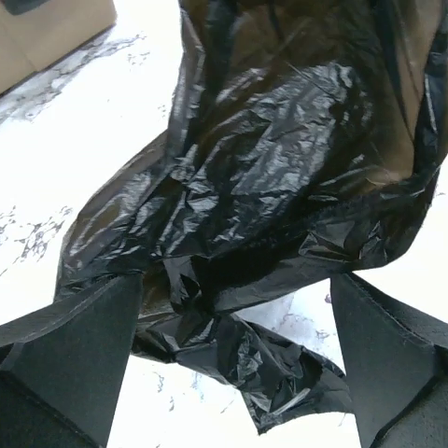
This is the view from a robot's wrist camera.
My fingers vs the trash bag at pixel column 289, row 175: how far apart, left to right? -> Roughly 1.8 cm right.
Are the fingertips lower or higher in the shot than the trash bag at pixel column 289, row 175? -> In the shot, the fingertips appear lower than the trash bag at pixel column 289, row 175.
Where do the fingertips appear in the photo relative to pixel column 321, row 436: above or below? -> In the photo, the fingertips are above pixel column 321, row 436.
